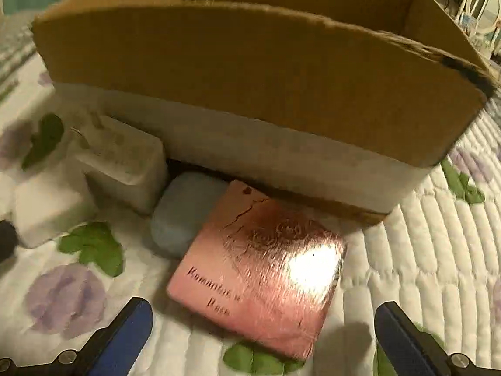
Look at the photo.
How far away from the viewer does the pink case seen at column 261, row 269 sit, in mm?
Around 117 mm.
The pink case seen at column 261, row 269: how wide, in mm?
Around 68 mm.
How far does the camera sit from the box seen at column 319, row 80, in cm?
Around 7.8 cm.
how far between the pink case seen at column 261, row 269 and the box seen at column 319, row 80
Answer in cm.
Around 8.0 cm.
